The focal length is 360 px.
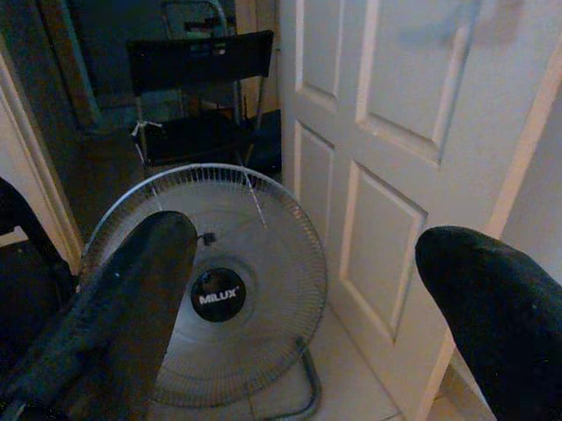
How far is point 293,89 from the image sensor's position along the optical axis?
946mm

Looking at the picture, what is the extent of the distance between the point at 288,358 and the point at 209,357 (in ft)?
0.506

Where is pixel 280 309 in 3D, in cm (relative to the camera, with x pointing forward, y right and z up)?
(67.0, -0.2, -19.3)

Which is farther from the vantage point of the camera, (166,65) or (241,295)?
(166,65)

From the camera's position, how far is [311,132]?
2.946 feet

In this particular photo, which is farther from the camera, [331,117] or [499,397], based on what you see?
[331,117]

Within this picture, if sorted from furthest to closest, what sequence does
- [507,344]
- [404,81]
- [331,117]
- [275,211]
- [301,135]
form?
1. [301,135]
2. [331,117]
3. [275,211]
4. [404,81]
5. [507,344]

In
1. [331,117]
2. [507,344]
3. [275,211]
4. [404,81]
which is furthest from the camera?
[331,117]

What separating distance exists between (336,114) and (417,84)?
25.0 centimetres

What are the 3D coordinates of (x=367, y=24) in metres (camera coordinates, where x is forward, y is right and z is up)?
(0.607, 0.147, 0.312)

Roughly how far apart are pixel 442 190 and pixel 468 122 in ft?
0.350

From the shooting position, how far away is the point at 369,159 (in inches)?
26.84

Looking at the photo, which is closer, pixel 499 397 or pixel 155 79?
pixel 499 397

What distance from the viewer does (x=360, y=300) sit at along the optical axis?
83.4cm

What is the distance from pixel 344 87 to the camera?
71.1 cm

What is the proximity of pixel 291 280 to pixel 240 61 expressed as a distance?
1.915ft

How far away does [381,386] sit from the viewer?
81.6 centimetres

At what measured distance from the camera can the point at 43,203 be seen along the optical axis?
94.5cm

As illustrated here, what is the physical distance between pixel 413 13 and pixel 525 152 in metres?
0.253

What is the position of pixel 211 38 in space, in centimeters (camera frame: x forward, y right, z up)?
(86.9, -17.2, 41.2)

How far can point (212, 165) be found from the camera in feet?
2.035

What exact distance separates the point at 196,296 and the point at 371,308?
40.6 cm

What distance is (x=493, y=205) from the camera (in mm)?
444
